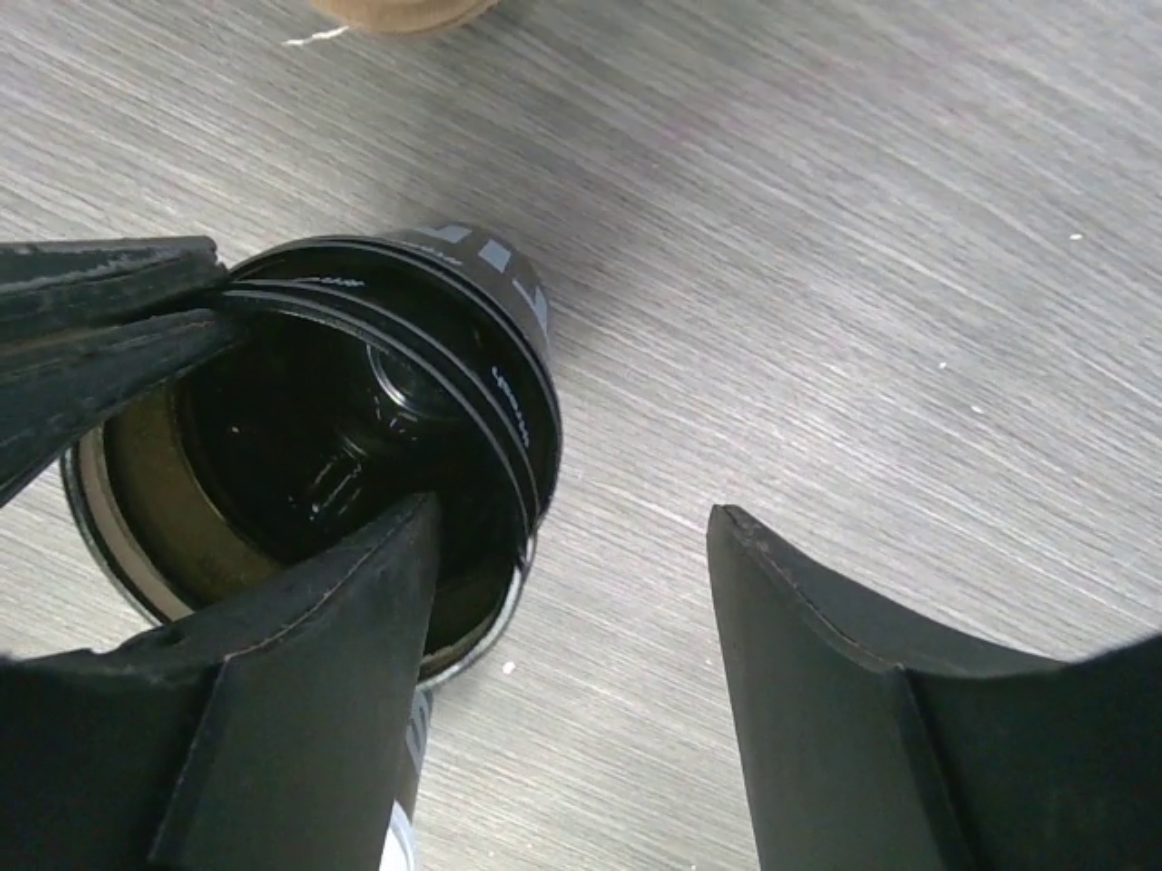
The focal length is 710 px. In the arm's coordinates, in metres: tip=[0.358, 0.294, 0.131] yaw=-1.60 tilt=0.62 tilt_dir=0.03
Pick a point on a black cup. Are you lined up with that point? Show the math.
Black cup: pixel (442, 343)
Where the gripper would land if lowered vertically: (589, 404)
Error right in the image ≈ -0.023 m
Error up in the image ≈ 0.038 m
Image right, in the arm's axes = (cos(yaw), sin(yaw)) = (cos(-1.60), sin(-1.60)) = (-0.029, -1.000)
Image up, in the arm's axes = (-sin(yaw), cos(yaw)) = (1.000, -0.029)
Move = error right * image right + error up * image up = -0.023 * (-0.029, -1.000) + 0.038 * (1.000, -0.029) = (0.039, 0.022) m
New position = tip + move = (0.358, 0.294) + (0.039, 0.022) = (0.397, 0.316) m
Length of the move = sqrt(0.039^2 + 0.022^2) = 0.045 m
Lined up (within 0.02 m)? 0.045 >= 0.02, so no
